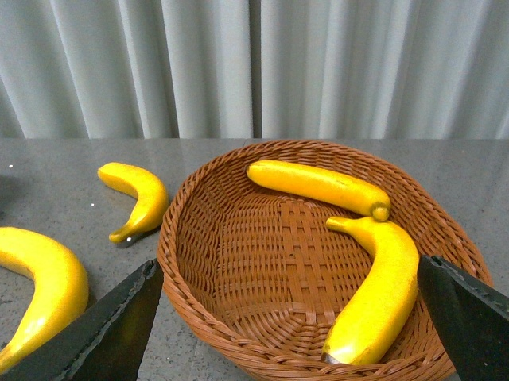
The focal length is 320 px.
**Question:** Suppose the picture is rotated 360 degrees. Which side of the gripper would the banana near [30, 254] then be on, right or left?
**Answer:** left

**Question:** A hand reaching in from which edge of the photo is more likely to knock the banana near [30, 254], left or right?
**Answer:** left

